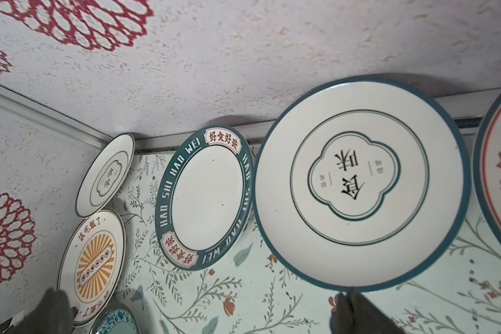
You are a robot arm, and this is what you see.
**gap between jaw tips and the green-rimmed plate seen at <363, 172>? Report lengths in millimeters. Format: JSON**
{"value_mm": 218}

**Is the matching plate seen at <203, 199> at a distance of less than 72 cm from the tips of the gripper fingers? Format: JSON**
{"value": true}

